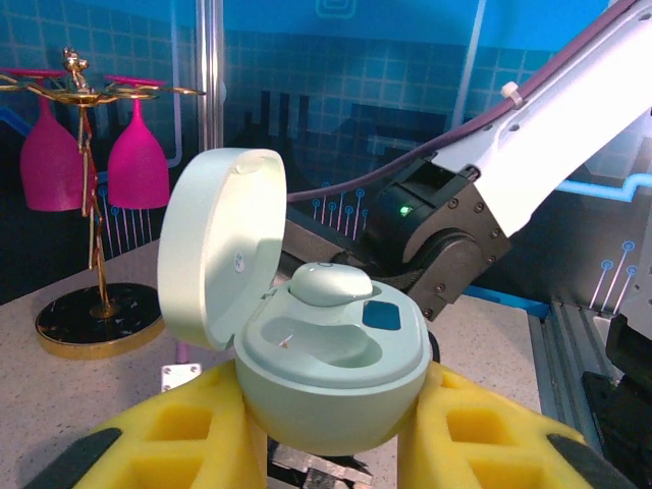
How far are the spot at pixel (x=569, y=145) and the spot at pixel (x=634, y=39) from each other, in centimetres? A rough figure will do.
They're about 6 centimetres apart.
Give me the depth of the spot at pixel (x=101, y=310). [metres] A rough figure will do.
0.52 metres.
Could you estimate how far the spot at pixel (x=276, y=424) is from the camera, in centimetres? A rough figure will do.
The camera is 7 centimetres from the spot at pixel (x=276, y=424).
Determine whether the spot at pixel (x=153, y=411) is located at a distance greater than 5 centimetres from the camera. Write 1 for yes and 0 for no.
1
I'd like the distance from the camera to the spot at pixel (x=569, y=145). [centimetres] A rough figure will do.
Around 23 centimetres.
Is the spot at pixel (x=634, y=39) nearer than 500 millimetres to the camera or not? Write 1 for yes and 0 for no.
1
